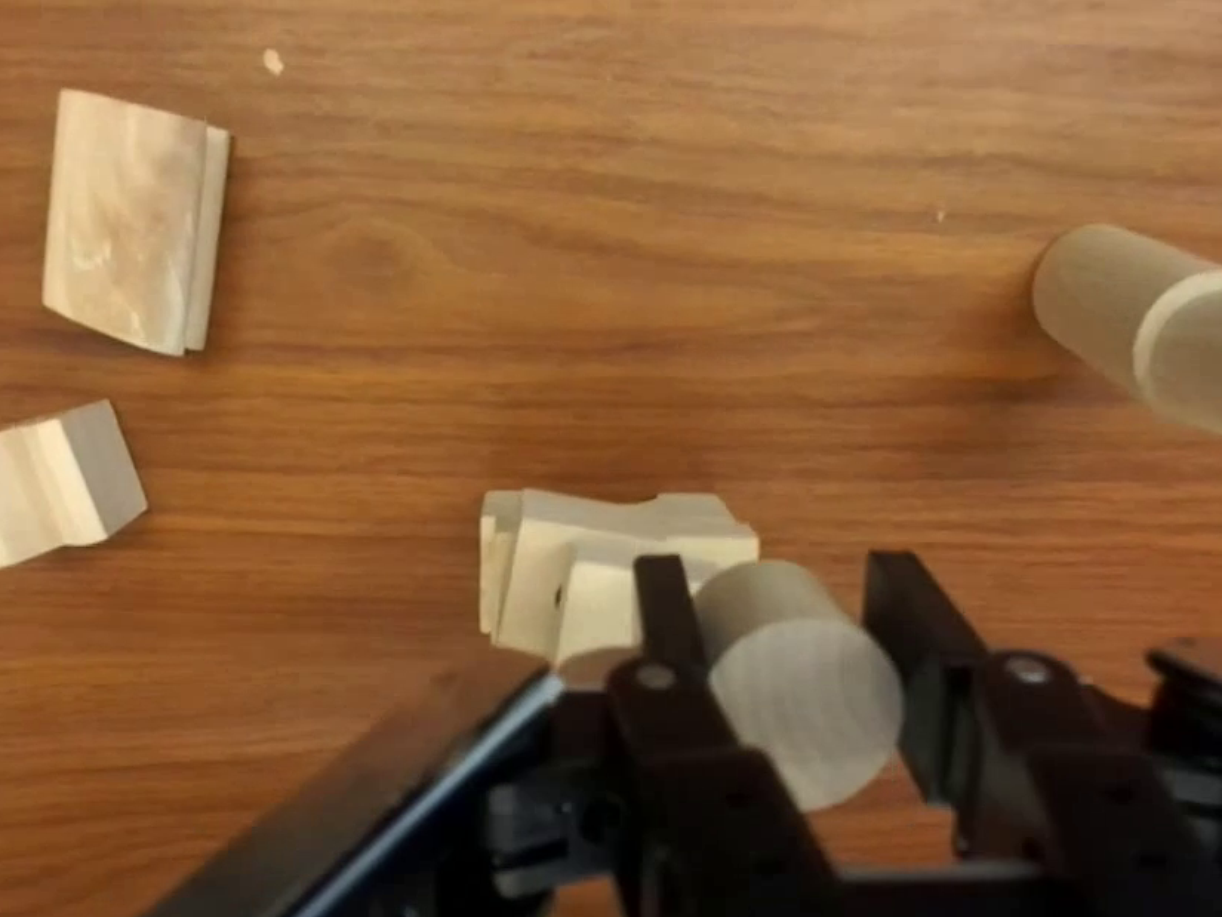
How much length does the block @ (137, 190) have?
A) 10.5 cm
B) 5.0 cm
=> B)
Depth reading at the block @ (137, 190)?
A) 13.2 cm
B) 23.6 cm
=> B)
